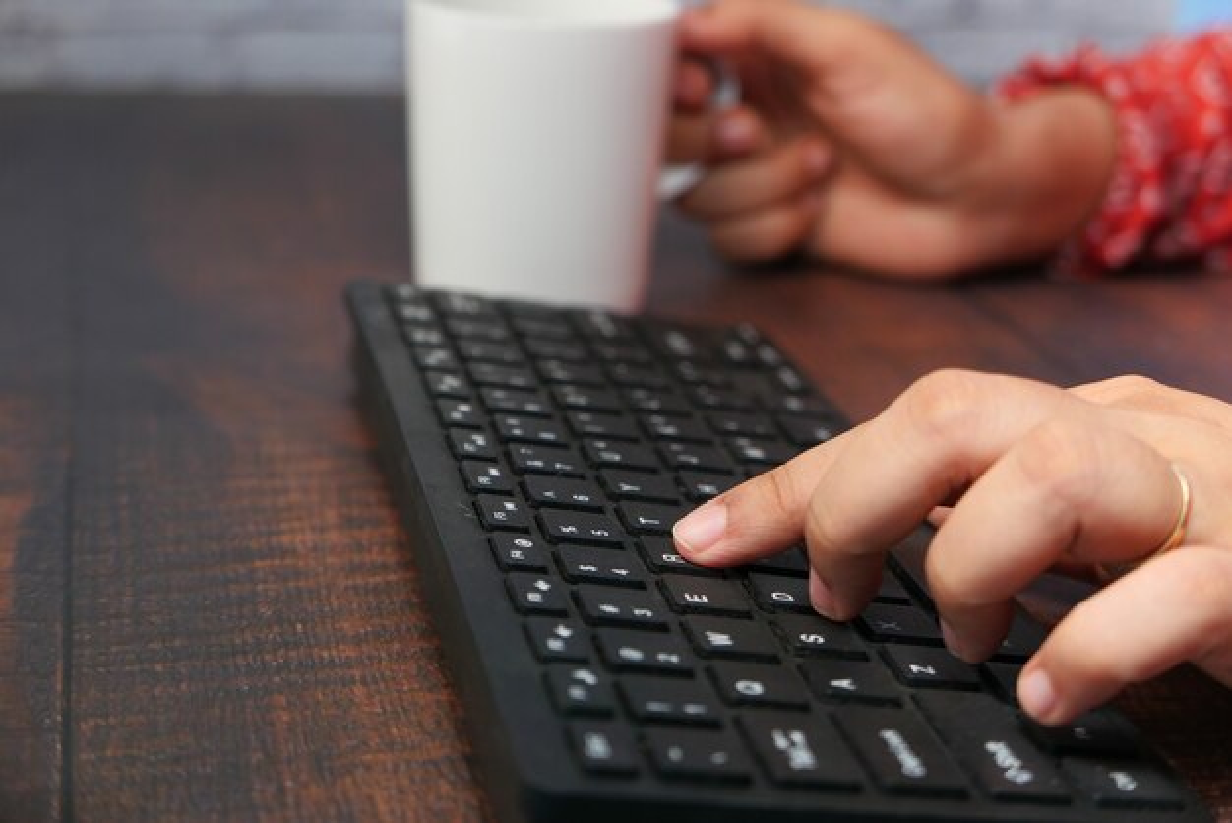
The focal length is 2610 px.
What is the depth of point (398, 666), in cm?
39.5
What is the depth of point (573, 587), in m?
0.384
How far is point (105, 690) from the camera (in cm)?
38.3
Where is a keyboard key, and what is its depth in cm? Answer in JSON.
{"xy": [994, 747], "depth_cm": 35.9}
